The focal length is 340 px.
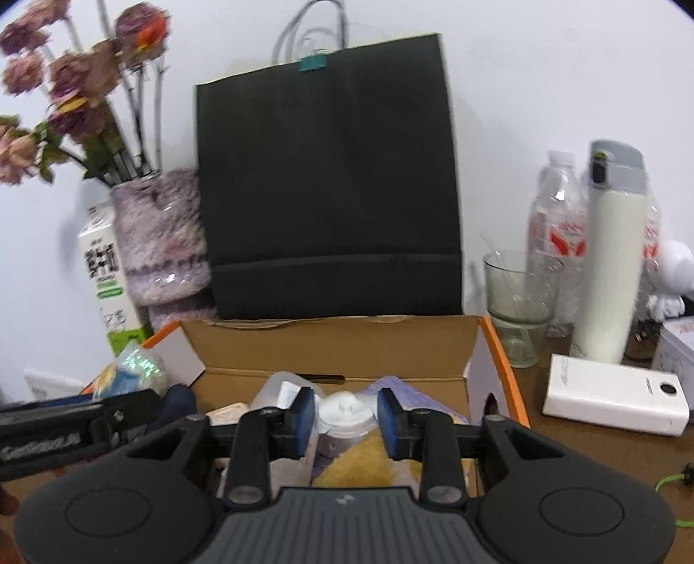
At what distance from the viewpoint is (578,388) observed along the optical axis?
227 millimetres

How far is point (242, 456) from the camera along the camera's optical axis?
66 mm

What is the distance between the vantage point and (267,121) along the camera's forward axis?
0.294 m

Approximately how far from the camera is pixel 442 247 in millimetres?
286

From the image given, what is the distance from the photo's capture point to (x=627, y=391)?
206 mm

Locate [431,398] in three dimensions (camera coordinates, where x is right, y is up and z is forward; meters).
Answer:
(0.079, -0.106, 0.291)

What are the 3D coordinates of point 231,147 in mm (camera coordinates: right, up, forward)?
(-113, 135, 303)

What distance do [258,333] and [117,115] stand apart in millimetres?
434

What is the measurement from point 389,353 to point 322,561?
0.929 feet

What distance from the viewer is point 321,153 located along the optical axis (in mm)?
293

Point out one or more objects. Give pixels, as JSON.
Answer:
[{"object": "white bottle", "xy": [346, 419]}]

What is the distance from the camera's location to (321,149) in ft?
0.958

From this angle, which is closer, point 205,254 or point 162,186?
point 162,186

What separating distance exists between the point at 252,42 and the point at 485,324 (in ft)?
1.438

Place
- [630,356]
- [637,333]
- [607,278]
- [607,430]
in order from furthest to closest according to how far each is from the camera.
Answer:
1. [637,333]
2. [630,356]
3. [607,278]
4. [607,430]

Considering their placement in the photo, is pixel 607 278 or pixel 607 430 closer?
pixel 607 430

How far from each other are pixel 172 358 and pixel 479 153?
1.390ft

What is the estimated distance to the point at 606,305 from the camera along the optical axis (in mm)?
248
